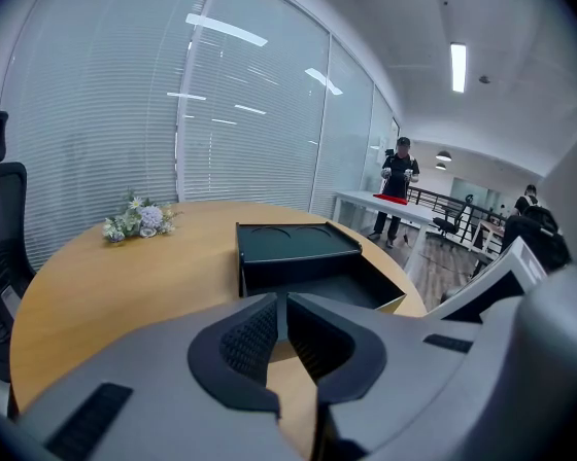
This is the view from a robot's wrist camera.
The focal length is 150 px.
Prompt: Which of these is closer to the viewer: the surface at (x=256, y=132) or the surface at (x=361, y=231)?
A: the surface at (x=256, y=132)
B: the surface at (x=361, y=231)
Response: A

Prompt: From where this photo was taken, how far away is the surface at (x=194, y=306)?
A: 9.3 centimeters
B: 19.7 centimeters
Response: B

Prompt: From this vantage point, how far off is the surface at (x=267, y=177)?
A: 100.2 centimeters
B: 57.1 centimeters
Response: A

